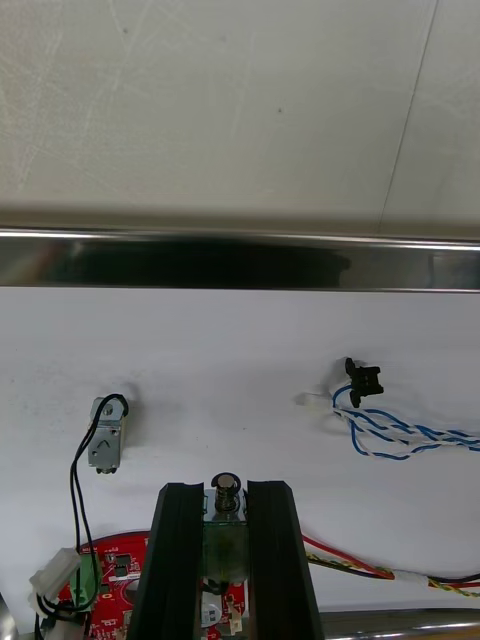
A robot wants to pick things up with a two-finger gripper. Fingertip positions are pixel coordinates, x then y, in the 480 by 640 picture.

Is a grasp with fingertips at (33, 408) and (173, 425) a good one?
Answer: Yes

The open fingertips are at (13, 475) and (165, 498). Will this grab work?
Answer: No

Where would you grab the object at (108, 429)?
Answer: [[48, 411], [159, 422]]

